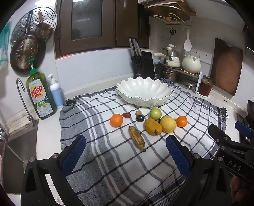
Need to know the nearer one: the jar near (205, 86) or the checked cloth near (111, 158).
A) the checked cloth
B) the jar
A) the checked cloth
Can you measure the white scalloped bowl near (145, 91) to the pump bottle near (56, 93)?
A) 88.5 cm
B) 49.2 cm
B) 49.2 cm
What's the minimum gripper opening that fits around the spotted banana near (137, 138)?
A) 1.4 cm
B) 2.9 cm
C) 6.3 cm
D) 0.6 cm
B) 2.9 cm
